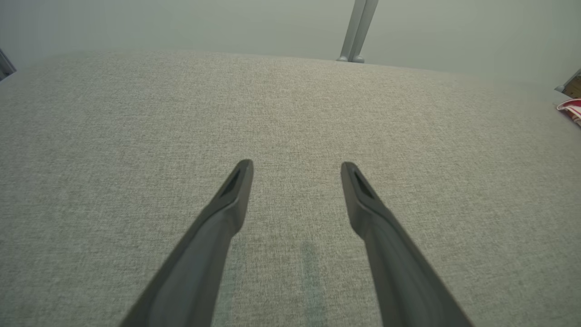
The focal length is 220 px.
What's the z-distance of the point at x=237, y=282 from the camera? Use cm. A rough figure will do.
13 cm.
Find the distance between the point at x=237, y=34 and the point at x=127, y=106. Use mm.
401 mm.
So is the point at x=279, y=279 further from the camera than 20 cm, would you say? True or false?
False.
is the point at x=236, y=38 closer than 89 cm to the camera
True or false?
True.
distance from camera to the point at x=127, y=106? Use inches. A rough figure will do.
8 in.
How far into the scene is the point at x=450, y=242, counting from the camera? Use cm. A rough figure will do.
16 cm.
